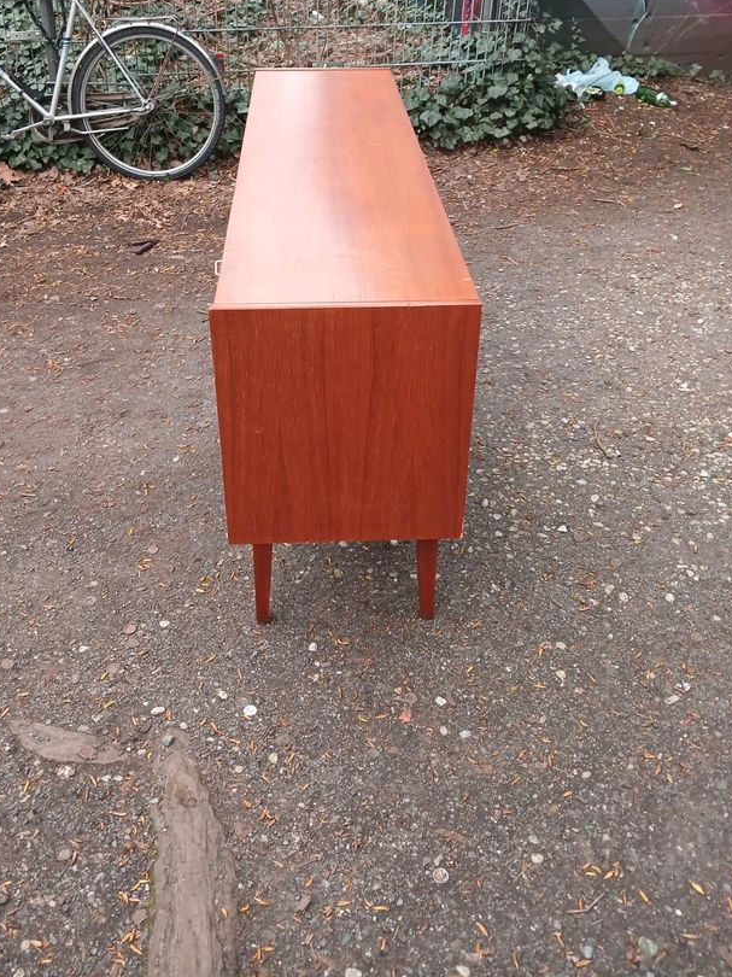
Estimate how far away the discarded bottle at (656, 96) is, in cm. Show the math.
Edges: (635, 92), (677, 106)
True size: about 30.7 cm
Size in pixels = sqrt((677 - 635)^2 + (106 - 92)^2) = 44 px
Focal length: about 870 px
Depth = focal length * true size / size in pixels = 870 * 30.7 / 44 = 607.0 cm
